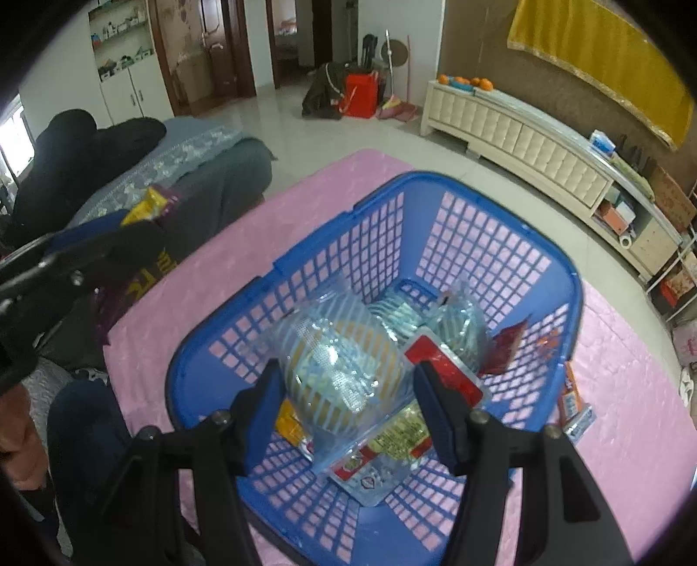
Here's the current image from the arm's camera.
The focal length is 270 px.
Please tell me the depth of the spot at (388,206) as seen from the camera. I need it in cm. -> 19.2 centimetres
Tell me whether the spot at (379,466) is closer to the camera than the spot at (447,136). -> Yes
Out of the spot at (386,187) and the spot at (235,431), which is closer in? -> The spot at (235,431)
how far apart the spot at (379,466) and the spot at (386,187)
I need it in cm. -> 21.0 centimetres
